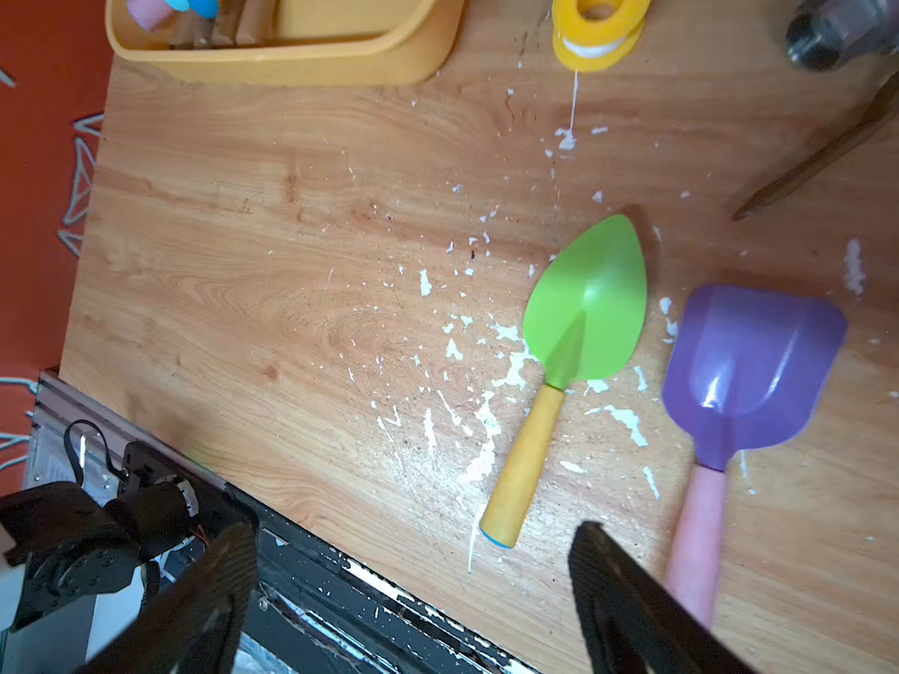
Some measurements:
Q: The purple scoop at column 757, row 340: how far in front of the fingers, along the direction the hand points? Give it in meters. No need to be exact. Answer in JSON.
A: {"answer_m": 0.13}
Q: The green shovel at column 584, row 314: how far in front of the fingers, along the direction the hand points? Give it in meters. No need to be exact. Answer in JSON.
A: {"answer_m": 0.17}
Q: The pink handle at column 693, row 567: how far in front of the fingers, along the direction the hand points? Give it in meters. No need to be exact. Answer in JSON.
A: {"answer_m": 0.08}
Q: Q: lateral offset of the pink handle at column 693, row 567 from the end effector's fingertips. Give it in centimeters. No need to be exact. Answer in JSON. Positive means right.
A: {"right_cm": 16}
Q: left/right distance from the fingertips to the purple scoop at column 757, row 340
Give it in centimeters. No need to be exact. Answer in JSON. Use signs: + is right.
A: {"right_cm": 20}
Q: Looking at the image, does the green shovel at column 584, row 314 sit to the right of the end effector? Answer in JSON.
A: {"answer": true}
